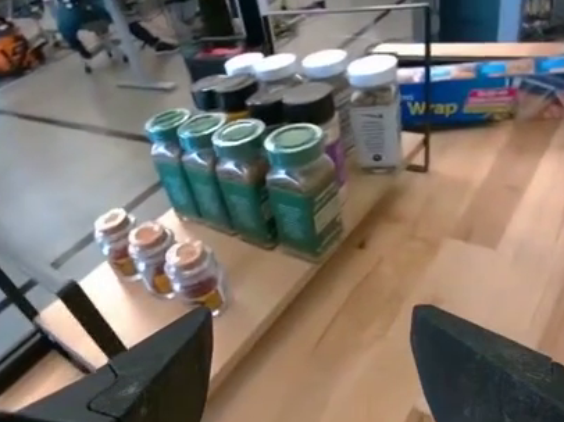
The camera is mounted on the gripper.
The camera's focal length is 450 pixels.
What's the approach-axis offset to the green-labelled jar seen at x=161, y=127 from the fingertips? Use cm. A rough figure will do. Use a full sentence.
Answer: The along-axis distance from the fingertips to the green-labelled jar seen at x=161, y=127 works out to 32 cm.
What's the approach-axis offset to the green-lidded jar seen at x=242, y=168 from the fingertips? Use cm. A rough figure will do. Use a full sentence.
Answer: The along-axis distance from the fingertips to the green-lidded jar seen at x=242, y=168 works out to 26 cm.
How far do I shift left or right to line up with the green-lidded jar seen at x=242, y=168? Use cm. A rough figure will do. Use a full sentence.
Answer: The lateral move that lines the hand up with the green-lidded jar seen at x=242, y=168 is 3 cm to the left.
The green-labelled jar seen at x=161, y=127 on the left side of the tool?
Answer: Yes.
